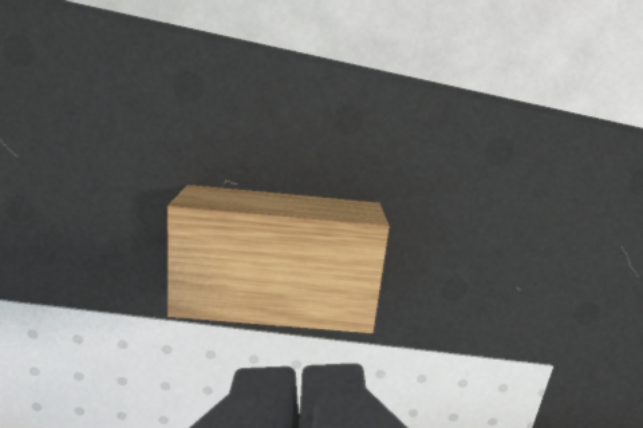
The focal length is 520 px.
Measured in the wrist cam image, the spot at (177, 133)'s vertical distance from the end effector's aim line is 0.034 meters up.
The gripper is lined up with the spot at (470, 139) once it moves 0.055 meters to the right and 0.031 meters up.
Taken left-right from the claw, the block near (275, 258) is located 0.011 meters to the left.
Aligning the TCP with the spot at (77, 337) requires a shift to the left.
